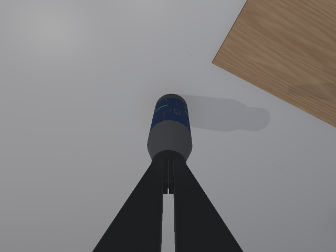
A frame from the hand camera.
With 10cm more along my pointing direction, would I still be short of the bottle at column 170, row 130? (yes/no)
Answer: no
